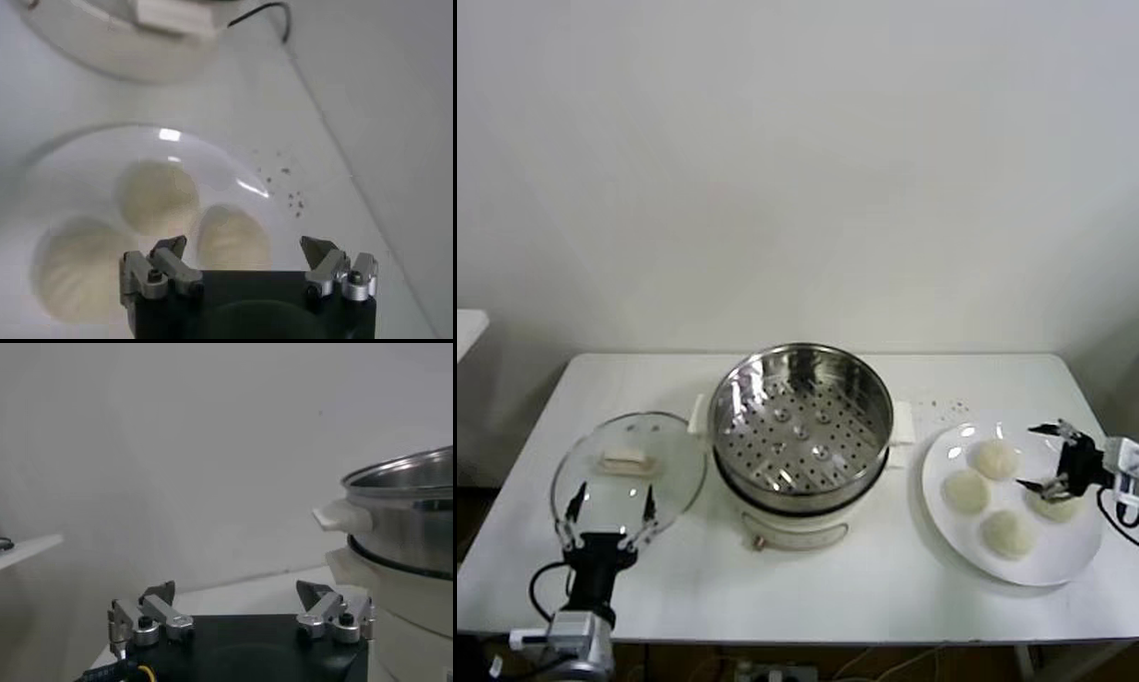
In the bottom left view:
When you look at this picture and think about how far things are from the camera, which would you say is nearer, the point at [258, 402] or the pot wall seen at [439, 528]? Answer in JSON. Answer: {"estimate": "pot wall seen at [439, 528]"}
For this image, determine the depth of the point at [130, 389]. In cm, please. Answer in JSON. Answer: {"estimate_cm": 65.2}
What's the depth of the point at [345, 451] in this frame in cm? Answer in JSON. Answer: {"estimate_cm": 63.0}
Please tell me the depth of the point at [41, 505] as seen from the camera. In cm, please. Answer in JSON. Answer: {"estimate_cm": 72.1}
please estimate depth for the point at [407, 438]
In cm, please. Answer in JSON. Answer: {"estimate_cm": 61.4}
